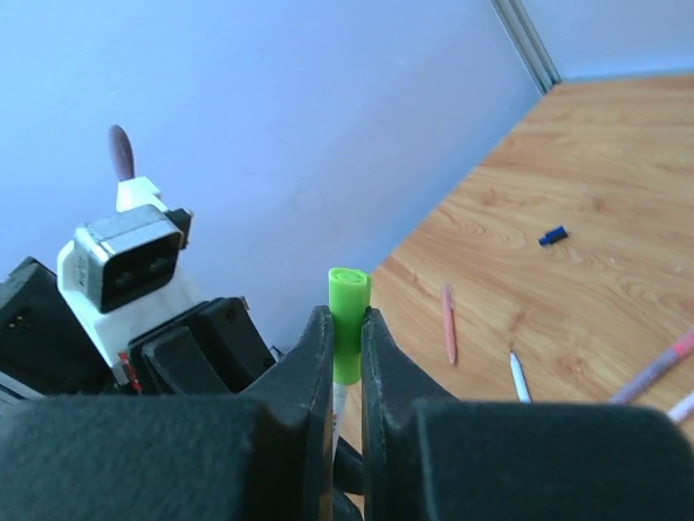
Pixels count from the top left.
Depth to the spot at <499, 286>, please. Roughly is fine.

57 cm

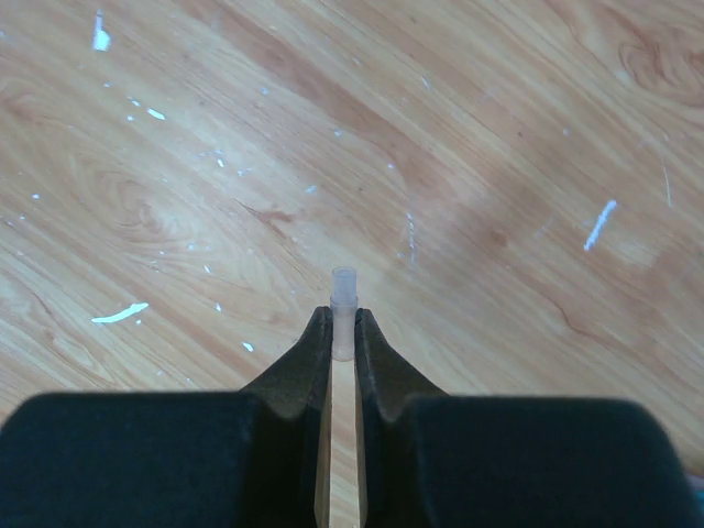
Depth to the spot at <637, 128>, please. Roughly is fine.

19 cm

